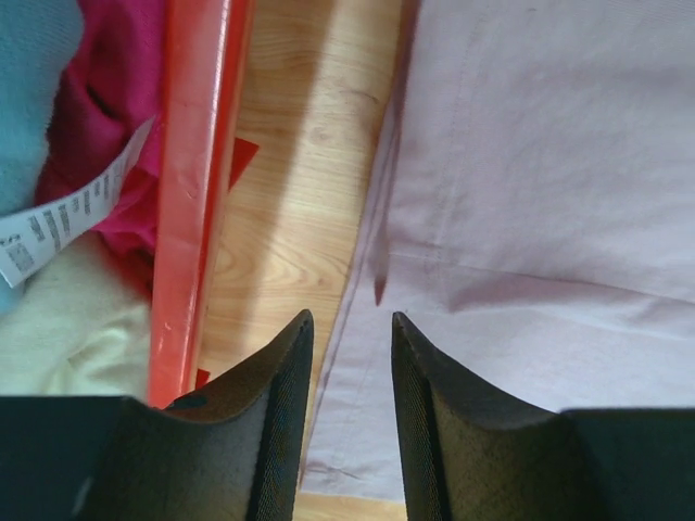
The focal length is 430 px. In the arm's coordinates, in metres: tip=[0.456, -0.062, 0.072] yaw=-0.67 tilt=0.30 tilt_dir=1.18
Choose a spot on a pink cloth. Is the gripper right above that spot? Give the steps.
Pink cloth: pixel (110, 92)
Spot straight below the gripper: (362, 244)
Offset right in the picture ≈ -0.048 m
Offset up in the picture ≈ 0.081 m
Picture right, in the arm's axes = (cos(yaw), sin(yaw)) = (cos(-0.67), sin(-0.67)) = (0.784, -0.621)
Picture up, in the arm's axes = (-sin(yaw), cos(yaw)) = (0.621, 0.784)
Move = offset right · picture right + offset up · picture up = -0.048 · (0.784, -0.621) + 0.081 · (0.621, 0.784) = (0.013, 0.093) m
New position = tip + move = (0.456, -0.062) + (0.013, 0.093) = (0.469, 0.031) m
Length of the move = √(0.013² + 0.093²) = 0.094 m
Lined up (within 0.02 m)? 0.094 ≥ 0.02, so no
